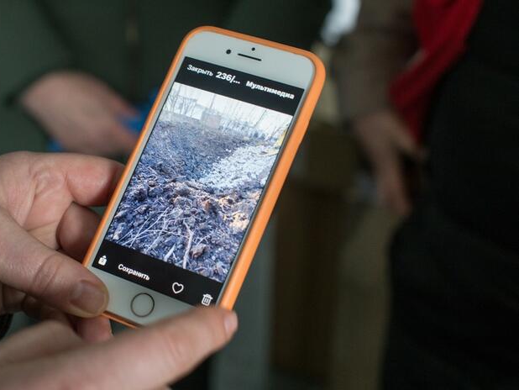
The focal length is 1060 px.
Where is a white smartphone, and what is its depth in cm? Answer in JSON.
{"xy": [205, 176], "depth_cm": 45.9}
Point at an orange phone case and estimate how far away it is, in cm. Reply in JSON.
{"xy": [269, 187], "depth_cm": 44.9}
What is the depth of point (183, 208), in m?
0.46
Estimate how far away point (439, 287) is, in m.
0.53
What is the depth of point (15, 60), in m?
0.65
